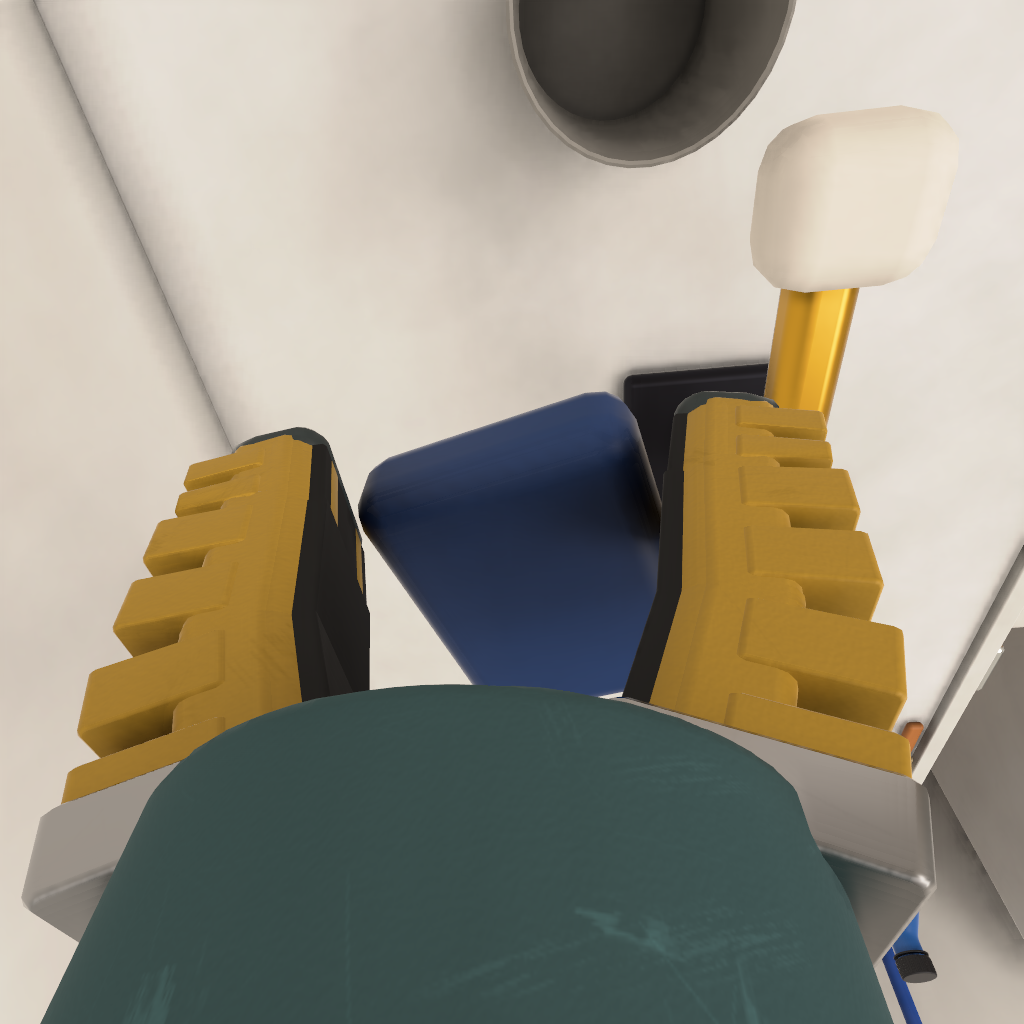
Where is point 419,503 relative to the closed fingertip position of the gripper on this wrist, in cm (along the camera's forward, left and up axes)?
(0.3, 1.6, 0.1)

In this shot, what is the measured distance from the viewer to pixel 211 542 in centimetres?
9.1

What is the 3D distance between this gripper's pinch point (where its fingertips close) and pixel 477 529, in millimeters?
8

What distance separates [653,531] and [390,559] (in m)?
0.054

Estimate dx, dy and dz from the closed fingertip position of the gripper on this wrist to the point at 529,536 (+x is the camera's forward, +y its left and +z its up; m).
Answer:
(0.005, -0.005, -0.006)

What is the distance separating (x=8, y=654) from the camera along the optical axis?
0.284 metres

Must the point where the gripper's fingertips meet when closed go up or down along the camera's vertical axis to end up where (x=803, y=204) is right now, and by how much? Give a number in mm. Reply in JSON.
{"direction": "up", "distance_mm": 107}

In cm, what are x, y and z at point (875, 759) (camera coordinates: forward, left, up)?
(5.6, -3.2, -2.2)

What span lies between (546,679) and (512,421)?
67 mm

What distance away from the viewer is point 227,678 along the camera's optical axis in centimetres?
7.2

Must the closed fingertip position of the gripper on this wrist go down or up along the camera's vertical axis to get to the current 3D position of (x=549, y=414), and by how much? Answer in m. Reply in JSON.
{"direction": "up", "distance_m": 0.018}

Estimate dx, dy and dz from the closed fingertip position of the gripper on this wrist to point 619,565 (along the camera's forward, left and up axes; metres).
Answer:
(0.010, -0.024, -0.012)

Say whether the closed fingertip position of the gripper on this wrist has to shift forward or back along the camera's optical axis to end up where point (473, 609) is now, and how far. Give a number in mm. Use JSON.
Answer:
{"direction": "forward", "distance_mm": 19}

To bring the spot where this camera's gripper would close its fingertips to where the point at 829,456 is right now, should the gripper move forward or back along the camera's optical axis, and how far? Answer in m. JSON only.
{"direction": "back", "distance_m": 0.026}

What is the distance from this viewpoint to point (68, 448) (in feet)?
1.074

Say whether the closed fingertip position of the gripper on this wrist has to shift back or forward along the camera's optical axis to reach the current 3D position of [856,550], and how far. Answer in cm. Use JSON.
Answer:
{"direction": "back", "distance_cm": 4.3}

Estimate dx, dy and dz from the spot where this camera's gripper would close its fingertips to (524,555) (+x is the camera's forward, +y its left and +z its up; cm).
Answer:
(0.9, -0.4, -1.0)

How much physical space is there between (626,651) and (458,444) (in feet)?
0.207

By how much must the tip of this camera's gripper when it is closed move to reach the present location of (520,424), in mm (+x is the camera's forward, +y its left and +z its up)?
(3, -3, 16)

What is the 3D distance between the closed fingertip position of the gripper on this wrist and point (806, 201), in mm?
181
